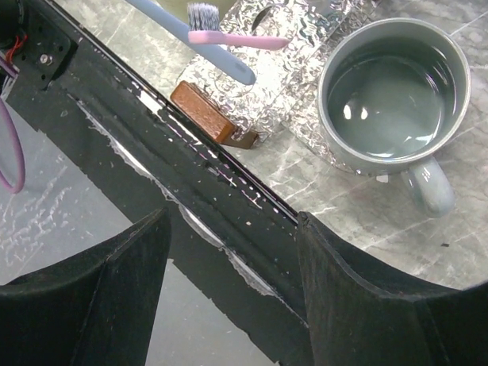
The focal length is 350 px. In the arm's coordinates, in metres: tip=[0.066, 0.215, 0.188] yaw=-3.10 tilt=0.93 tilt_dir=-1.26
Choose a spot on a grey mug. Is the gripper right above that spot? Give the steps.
Grey mug: at (417, 167)
Spot straight below the gripper: (305, 196)
Gap right in the image ≈ 0.085 m
Gap up in the image ≈ 0.023 m
Image right, in the arm's axes = (cos(yaw), sin(yaw)) = (cos(-3.10), sin(-3.10)) = (-0.999, -0.042)
Image up, in the arm's axes = (-sin(yaw), cos(yaw)) = (0.042, -0.999)
Move = gap right × image right + gap up × image up = 0.085 × (-0.999, -0.042) + 0.023 × (0.042, -0.999) = (-0.084, -0.027) m
New position = tip + move = (0.066, 0.215) + (-0.084, -0.027) = (-0.018, 0.188) m
Length of the move = √((-0.084)² + (-0.027)²) = 0.088 m
Lined up (within 0.02 m)? 0.088 ≥ 0.02, so no
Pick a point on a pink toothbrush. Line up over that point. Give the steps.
Pink toothbrush: at (205, 34)
Spot straight below the gripper: (305, 196)
Gap right in the image ≈ -0.011 m
Gap up in the image ≈ 0.079 m
Image right, in the arm's axes = (cos(yaw), sin(yaw)) = (cos(-3.10), sin(-3.10)) = (-0.999, -0.042)
Image up, in the arm's axes = (-sin(yaw), cos(yaw)) = (0.042, -0.999)
Move = gap right × image right + gap up × image up = -0.011 × (-0.999, -0.042) + 0.079 × (0.042, -0.999) = (0.014, -0.078) m
New position = tip + move = (0.066, 0.215) + (0.014, -0.078) = (0.080, 0.137) m
Length of the move = √(0.014² + (-0.078)²) = 0.079 m
Lined up before moving (within 0.02 m)? 0.079 ≥ 0.02, so no
